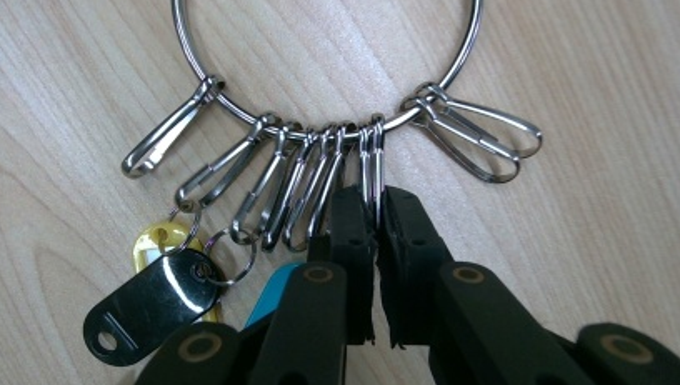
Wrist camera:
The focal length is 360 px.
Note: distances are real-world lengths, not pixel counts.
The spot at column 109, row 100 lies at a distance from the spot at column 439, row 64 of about 9.9 centimetres.
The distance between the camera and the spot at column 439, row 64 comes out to 10.8 centimetres.
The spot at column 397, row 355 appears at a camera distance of 11.6 centimetres.
